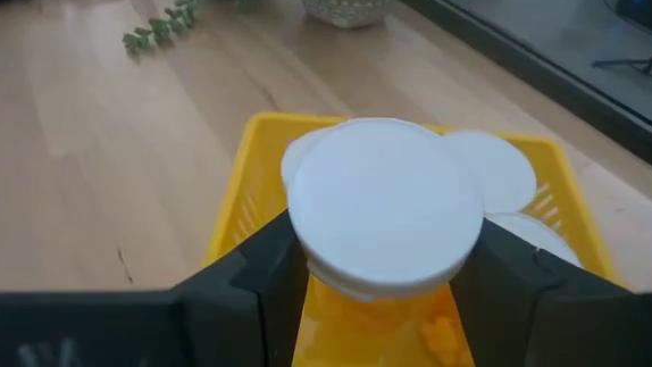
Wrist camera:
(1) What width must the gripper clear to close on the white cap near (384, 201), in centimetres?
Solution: Maybe 4.2 centimetres.
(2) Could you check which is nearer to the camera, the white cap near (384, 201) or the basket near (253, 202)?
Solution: The nearer one is the white cap.
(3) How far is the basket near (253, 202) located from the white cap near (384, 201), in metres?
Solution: About 0.092 metres, straight-line.
